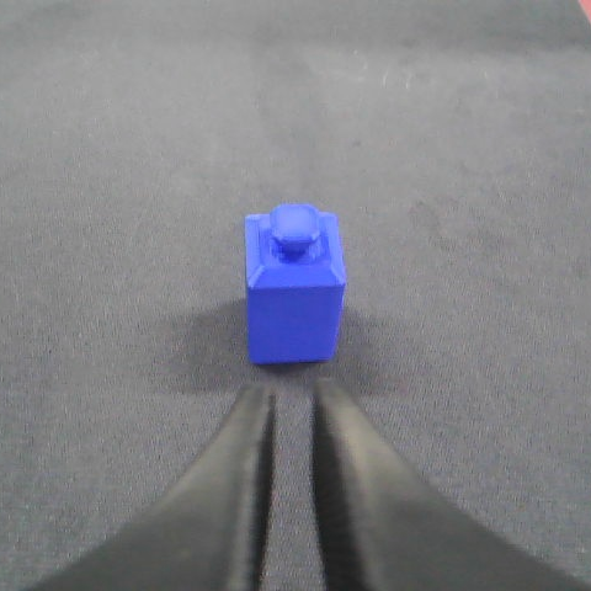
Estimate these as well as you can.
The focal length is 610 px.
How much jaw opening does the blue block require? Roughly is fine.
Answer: 45 millimeters
